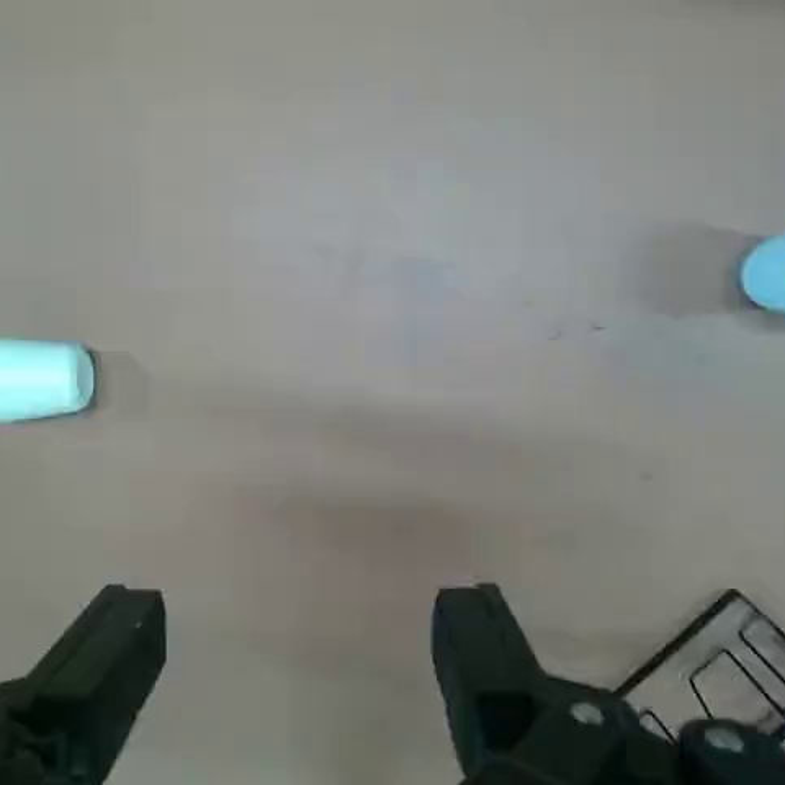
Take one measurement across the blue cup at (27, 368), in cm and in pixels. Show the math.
True span ≈ 6.6 cm
Edge pixels: (27, 340), (27, 419)
Apparent span = 419 - 340 = 79 px
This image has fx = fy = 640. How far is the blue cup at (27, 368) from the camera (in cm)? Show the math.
Depth = focal length * true span / apparent span = 640 * 6.6 / 79 = 53.5 cm
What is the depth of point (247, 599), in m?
0.588
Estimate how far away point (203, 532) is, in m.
0.582
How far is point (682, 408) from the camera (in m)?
0.538
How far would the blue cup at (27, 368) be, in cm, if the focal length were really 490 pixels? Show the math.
Depth = focal length * true span / apparent span = 490 * 6.6 / 79 = 40.9 cm
